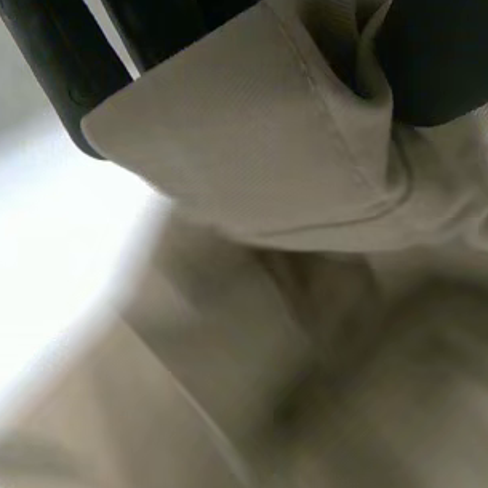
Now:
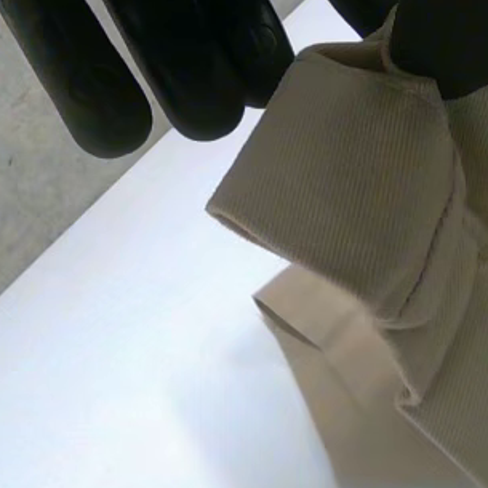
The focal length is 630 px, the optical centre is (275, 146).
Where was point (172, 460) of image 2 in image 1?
[3, 364]
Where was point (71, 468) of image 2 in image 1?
out of view
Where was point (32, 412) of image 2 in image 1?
out of view
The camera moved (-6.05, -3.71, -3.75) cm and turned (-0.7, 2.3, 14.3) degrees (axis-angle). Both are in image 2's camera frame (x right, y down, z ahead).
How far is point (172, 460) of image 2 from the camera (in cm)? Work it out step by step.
In image 1: (3, 364)
Lens distortion: small
With the camera's turn undone = (3, 364) rotated by (0.7, -2.3, -14.3) degrees = (37, 423)
Disparity in x = 37 - 172 = -135 px
Pixels from centre = 37 - 275 = -238 px
Depth = (focal length × move right - pixels from centre × move ahead) / disparity = (630 × (-6.05) - (-238) × (-3.75)) / (-135) = (-3811.5 - 892.5) / (-135) = -4704 / (-135) = 34.8 cm
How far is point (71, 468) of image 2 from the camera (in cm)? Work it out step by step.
In image 1: out of view, so can't triangulate
Depth ≈ 39.3 cm
